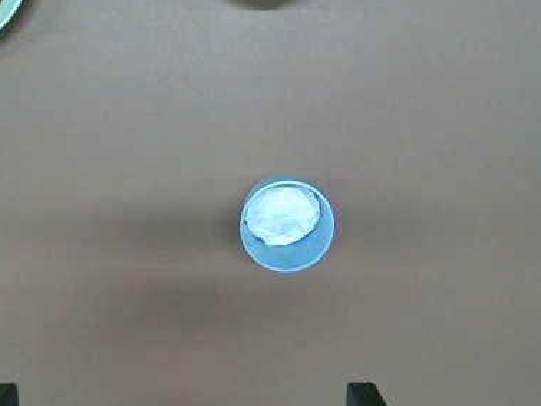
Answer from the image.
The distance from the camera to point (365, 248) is 0.583 metres.
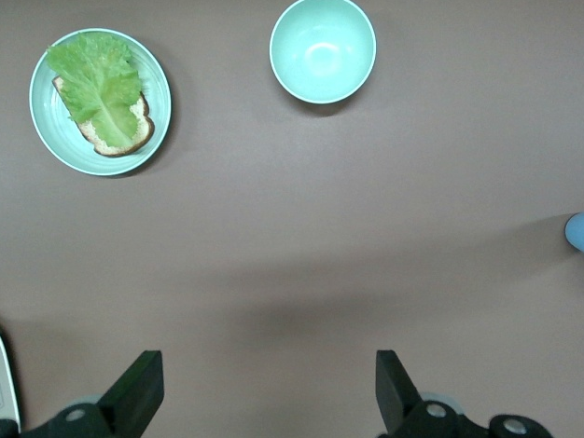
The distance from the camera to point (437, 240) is 0.527 metres.
